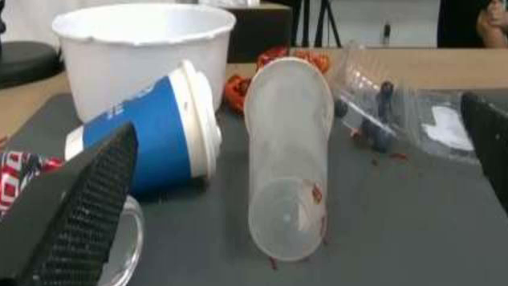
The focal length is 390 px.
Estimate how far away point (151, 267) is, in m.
0.282
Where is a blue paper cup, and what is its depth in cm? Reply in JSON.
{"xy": [172, 116], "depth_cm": 33.2}
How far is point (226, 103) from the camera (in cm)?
54.7
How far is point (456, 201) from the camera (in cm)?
36.8
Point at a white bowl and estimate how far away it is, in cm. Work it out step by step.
Location: (118, 47)
Endpoints: (66, 66), (227, 50)
Size in the image = √((227 - 66)² + (66 - 50)²) = 162 px
Real size ≈ 18.5 cm
Distance from the camera = focal length · real size / size in the image = 390 · 18.5 / 162 = 44.5 cm
